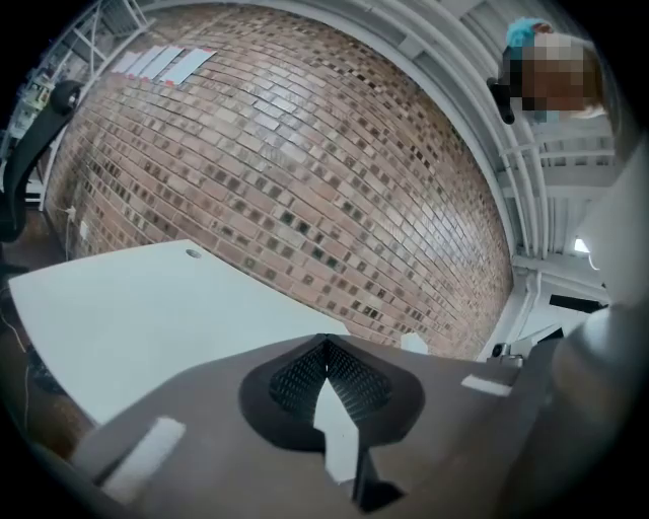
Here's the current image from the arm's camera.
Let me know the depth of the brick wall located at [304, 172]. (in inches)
Approx. 23.0 in
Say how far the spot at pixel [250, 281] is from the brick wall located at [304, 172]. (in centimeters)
Approx. 49.9 cm
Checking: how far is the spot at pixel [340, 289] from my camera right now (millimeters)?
Approx. 720 mm
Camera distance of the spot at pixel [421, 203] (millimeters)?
Approx. 749 mm
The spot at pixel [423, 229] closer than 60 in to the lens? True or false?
True
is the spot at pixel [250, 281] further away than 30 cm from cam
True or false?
True
